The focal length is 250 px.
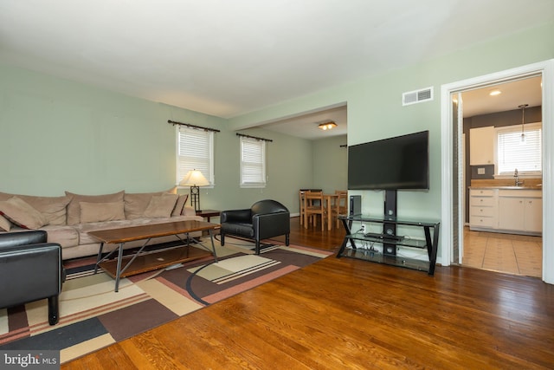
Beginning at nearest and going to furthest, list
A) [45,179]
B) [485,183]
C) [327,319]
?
[327,319], [45,179], [485,183]

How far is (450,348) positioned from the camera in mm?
1557

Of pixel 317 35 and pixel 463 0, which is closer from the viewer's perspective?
pixel 463 0

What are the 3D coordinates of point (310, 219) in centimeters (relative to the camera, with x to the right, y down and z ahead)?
(83, 86, 631)

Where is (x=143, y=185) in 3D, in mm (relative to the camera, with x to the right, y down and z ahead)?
(-2482, 0, 4715)

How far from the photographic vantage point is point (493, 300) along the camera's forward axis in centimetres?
221

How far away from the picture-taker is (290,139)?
788cm

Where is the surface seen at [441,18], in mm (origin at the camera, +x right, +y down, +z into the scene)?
(1573, -1586, 2424)

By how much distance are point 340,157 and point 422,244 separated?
211 inches

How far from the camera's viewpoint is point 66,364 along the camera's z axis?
1.41m

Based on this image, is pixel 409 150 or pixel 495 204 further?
pixel 495 204

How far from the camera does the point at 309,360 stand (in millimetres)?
1465

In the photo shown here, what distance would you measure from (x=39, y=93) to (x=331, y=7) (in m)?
4.16

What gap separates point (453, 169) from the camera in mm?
3176

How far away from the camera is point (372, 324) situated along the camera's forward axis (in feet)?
6.02

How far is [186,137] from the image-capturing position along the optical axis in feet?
17.5

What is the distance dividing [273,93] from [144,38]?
7.09 ft

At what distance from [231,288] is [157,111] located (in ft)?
12.7

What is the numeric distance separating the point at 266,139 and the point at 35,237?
212 inches

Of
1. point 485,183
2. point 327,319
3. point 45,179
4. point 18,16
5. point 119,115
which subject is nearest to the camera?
point 327,319

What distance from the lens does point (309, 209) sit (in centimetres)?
607

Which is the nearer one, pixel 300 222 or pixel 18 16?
pixel 18 16

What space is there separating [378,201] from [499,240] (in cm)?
265
